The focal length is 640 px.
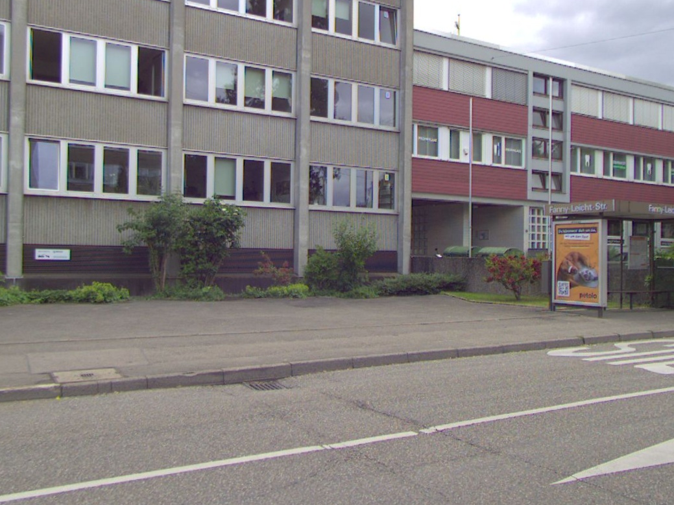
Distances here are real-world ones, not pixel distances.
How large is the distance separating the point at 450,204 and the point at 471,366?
23.3m

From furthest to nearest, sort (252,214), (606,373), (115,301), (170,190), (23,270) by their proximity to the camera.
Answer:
(252,214) → (170,190) → (23,270) → (115,301) → (606,373)

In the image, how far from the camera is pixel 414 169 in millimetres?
27907

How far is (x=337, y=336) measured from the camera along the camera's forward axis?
10544mm

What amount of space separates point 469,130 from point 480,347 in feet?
69.2

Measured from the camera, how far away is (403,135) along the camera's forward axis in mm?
26073

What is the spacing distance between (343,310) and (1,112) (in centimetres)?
1196

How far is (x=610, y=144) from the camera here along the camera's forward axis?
35.3 m

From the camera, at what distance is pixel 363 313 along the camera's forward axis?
1356cm

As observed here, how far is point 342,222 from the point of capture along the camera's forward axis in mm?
22121

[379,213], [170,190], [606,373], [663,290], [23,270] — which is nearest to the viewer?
[606,373]

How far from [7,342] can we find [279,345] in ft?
12.9

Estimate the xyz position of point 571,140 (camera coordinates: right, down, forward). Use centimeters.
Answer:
(1194, -553, 3358)

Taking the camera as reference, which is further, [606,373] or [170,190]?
[170,190]

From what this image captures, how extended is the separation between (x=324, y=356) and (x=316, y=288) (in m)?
12.8

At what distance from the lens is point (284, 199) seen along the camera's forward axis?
2347cm

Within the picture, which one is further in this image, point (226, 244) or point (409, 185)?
point (409, 185)

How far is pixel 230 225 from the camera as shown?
19.9 meters

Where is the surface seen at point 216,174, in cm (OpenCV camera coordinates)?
(-428, -266, 2229)

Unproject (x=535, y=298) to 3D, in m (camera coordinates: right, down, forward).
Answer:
(5.43, 1.22, 18.07)

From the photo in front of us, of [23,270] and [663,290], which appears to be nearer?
[663,290]

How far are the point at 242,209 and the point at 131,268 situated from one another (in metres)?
4.14

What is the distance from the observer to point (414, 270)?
2388 centimetres
